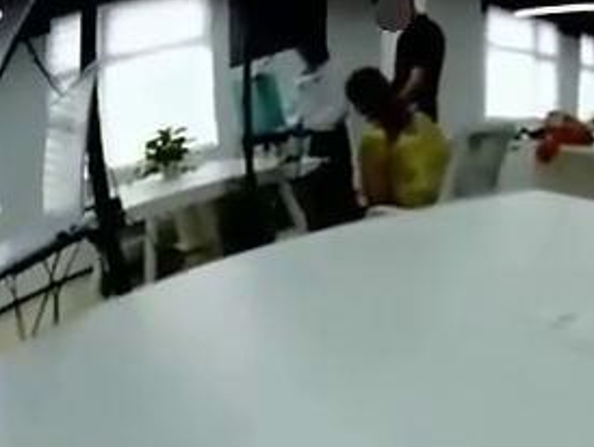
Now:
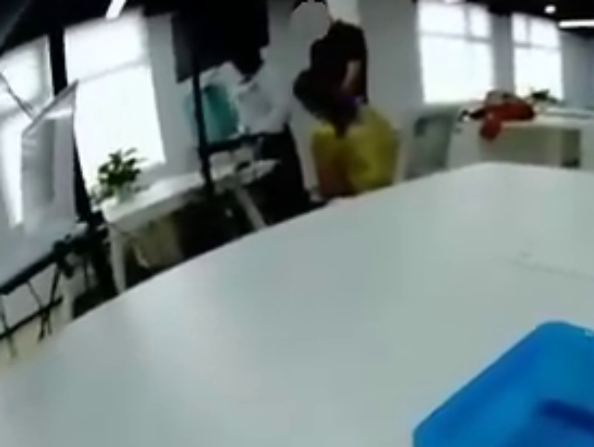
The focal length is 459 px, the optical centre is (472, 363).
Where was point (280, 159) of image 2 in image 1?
[329, 157]
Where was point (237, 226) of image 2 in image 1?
[278, 220]
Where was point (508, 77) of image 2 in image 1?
[571, 99]
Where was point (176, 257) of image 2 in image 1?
[213, 246]
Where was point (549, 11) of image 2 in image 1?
out of view
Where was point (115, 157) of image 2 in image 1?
[164, 134]
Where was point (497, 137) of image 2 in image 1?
[553, 160]
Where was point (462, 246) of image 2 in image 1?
[491, 297]
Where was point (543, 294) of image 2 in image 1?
[573, 379]
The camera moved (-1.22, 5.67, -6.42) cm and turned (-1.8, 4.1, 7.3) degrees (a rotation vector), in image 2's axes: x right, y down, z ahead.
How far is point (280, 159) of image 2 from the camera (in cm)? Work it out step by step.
In image 1: (329, 157)
Lens distortion: too large to triangulate
Depth ~ 214.8 cm
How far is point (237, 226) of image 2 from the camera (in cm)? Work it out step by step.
In image 1: (278, 220)
Lens distortion: too large to triangulate
Depth ~ 209.7 cm
